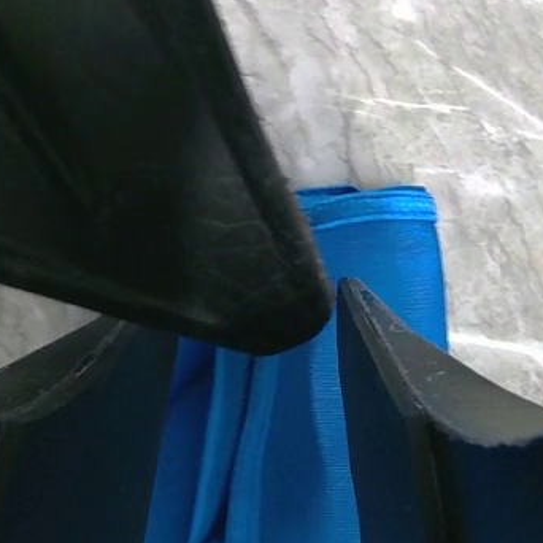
Q1. For this image, determine the depth of the cloth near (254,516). In cm, please.
A1. 15.8 centimetres

